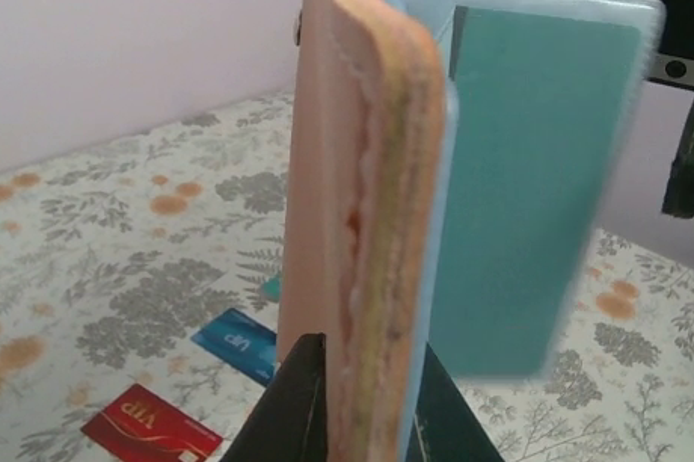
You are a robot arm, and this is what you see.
Q: I need the tan outer cover at pixel (364, 308) at the small red card. Do I move it left or right in the picture?
A: left
Q: Would a robot that picked up the tan outer cover at pixel (364, 308) and carried it to the small red card need to move it farther from the camera or closer to the camera?
A: farther
Q: When the small red card is moved to the tan outer cover at pixel (364, 308), is the motion up or down in the image?
A: up
